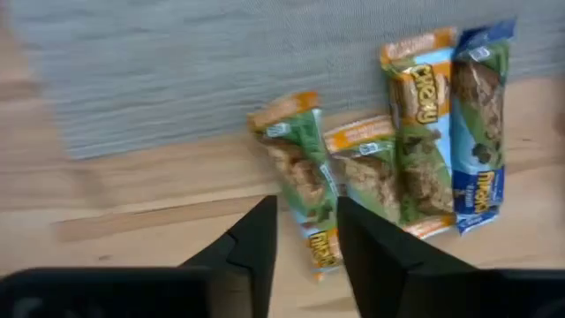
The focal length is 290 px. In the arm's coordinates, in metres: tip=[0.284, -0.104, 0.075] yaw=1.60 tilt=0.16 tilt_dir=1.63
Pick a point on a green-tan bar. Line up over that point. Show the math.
Green-tan bar: at (305, 180)
Spot straight below the gripper: (285, 160)
Offset right in the picture ≈ 0.012 m
Offset up in the picture ≈ -0.012 m
Picture right, in the arm's axes = (cos(yaw), sin(yaw)) = (cos(1.60), sin(1.60)) = (-0.029, 1.000)
Picture up, in the arm's axes = (-sin(yaw), cos(yaw)) = (-1.000, -0.029)
Move = offset right × picture right + offset up × picture up = 0.012 × (-0.029, 1.000) + (-0.012) × (-1.000, -0.029) = (0.012, 0.012) m
New position = tip + move = (0.284, -0.104) + (0.012, 0.012) = (0.296, -0.092) m
Distance to move = √(0.012² + 0.012²) = 0.017 m
Lined up to begin with (within 0.02 m)? 0.017 < 0.02, so yes
